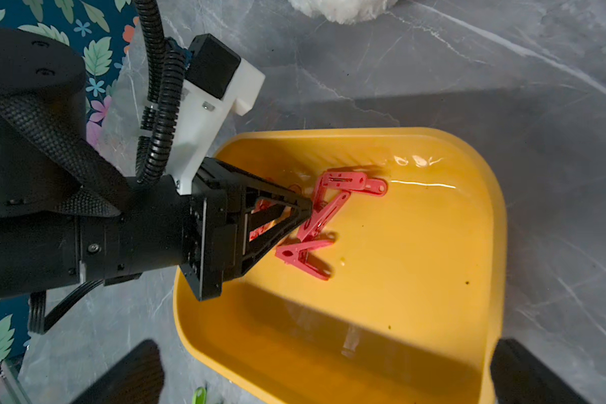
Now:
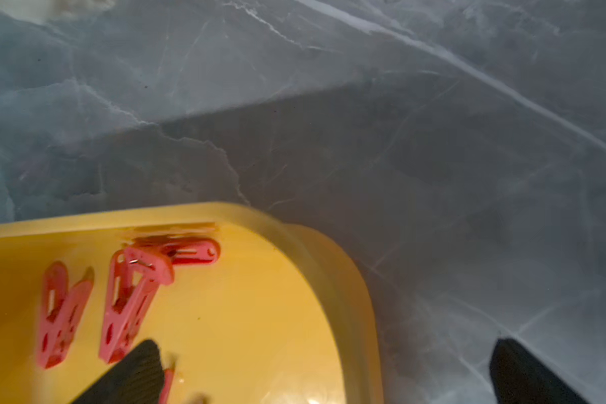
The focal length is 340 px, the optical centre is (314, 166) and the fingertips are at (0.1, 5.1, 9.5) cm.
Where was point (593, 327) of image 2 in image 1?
out of view
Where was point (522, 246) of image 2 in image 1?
out of view
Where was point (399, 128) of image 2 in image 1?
[537, 121]
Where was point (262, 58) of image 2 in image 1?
[437, 64]
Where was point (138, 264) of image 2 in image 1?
[332, 186]
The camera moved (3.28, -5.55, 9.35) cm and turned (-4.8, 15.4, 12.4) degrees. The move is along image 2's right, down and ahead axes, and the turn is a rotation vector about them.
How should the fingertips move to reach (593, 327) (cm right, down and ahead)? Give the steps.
Match in image 1: out of view, so can't triangulate
Depth by eye ~ 12.4 cm
Right of the camera ~ 10.2 cm
Down from the camera ~ 5.5 cm
Offset = (right, down, depth) - fingertips = (10.2, 5.5, 12.4) - (0.1, 5.1, 9.5) = (10.1, 0.4, 2.9) cm
Between the fingers? no
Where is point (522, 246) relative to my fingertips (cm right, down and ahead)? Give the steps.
Match in image 1: out of view, so can't triangulate
Depth by eye ~ 13.4 cm
Right of the camera ~ 8.2 cm
Down from the camera ~ 2.9 cm
Offset = (right, down, depth) - fingertips = (8.2, 2.9, 13.4) - (0.1, 5.1, 9.5) = (8.1, -2.2, 3.9) cm
Between the fingers? no
